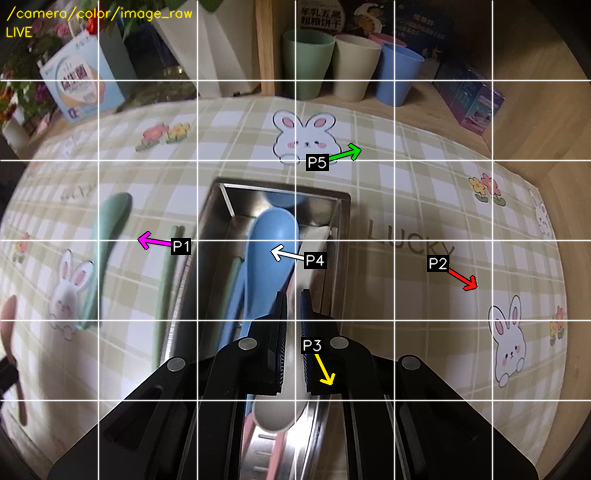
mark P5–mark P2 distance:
184mm
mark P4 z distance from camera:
158mm
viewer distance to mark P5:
222mm
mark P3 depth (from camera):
65mm
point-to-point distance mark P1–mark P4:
126mm
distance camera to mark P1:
175mm
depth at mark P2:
164mm
